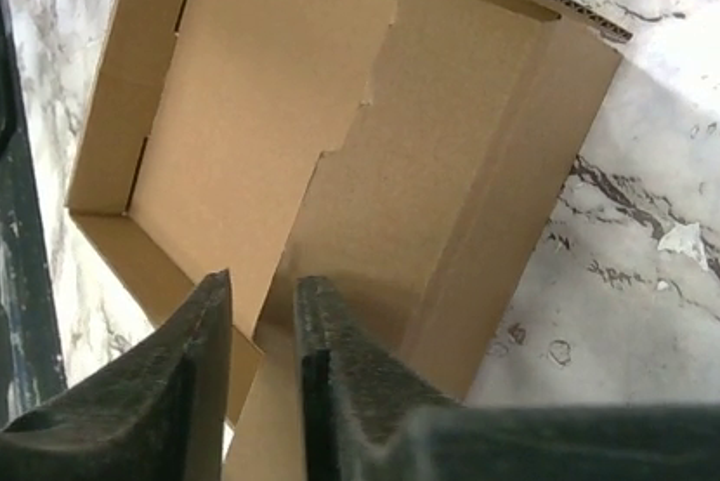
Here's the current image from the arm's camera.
**Question:** Is the box near (x=344, y=96) leftward or rightward of the gripper? Answer in a sentence.
**Answer:** The box near (x=344, y=96) is positioned to the gripper's right.

**Question:** Does the TCP fall short of the box near (x=344, y=96) after 5 centimeters along its heading? Reply YES or NO.
**Answer:** YES

